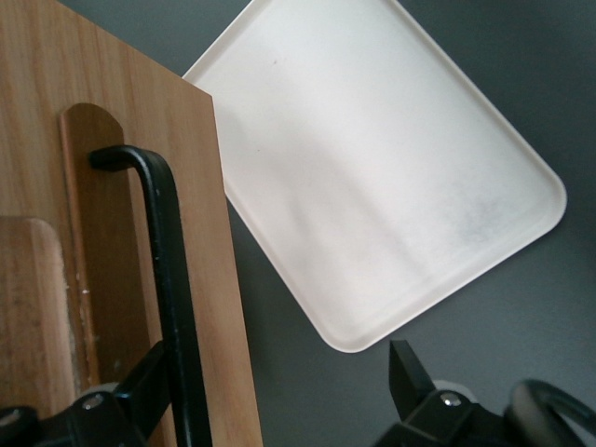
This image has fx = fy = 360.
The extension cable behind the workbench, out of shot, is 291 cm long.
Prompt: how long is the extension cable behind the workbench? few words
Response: 291 cm

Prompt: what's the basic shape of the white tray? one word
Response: Rectangle

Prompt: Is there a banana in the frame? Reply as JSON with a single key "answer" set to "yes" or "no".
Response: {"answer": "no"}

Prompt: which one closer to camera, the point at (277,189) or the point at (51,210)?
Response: the point at (51,210)

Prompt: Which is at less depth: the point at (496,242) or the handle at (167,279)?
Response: the handle at (167,279)

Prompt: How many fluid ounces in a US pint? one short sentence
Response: A US pint is 16 US fluid ounces.

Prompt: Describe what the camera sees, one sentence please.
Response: A wooden panel with a black bar handle sits on the left next to a white tray on a dark grey surface, with black gripper parts along the bottom edge.

